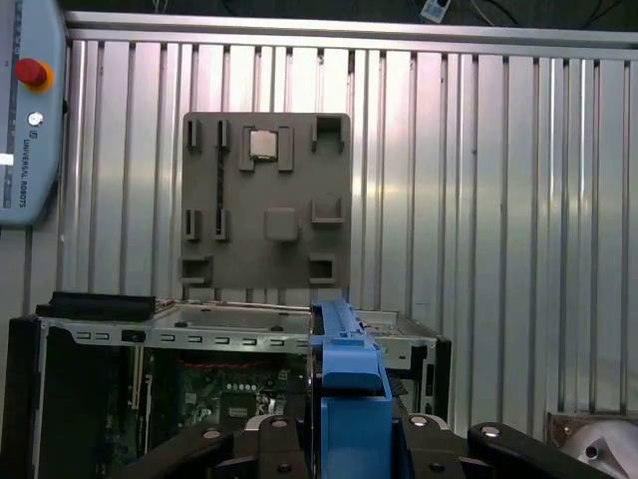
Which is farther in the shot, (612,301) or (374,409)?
(612,301)

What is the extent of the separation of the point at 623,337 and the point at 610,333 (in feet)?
0.058

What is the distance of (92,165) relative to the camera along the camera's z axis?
1.623ft

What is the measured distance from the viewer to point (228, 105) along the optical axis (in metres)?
0.501

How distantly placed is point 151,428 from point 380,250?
32.4 centimetres

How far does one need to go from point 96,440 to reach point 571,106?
70.9 centimetres

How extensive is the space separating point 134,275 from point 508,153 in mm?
501

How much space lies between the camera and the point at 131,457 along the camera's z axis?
463mm

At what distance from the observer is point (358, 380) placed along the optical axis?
0.392 feet

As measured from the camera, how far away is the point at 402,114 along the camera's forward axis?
0.505 metres

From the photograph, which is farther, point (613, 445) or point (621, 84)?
point (621, 84)

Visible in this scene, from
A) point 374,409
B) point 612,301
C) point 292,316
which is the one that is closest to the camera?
point 374,409

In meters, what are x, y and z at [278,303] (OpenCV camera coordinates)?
(-0.047, 0.074, 0.493)

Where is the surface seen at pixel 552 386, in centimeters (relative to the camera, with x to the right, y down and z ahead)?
(30.1, 18.2, 50.0)

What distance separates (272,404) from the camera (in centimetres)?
46.9

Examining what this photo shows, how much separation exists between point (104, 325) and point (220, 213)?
7.61 inches

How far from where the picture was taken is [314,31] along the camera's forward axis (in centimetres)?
50.6

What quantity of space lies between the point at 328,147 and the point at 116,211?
27.8cm

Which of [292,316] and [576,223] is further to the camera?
[576,223]

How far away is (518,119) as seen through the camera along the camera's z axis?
50.7 cm

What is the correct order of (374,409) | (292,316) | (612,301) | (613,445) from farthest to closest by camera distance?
(612,301)
(613,445)
(292,316)
(374,409)

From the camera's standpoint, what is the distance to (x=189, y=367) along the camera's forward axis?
1.549ft

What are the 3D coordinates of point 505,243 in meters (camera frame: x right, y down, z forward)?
(0.242, 0.000, 0.503)
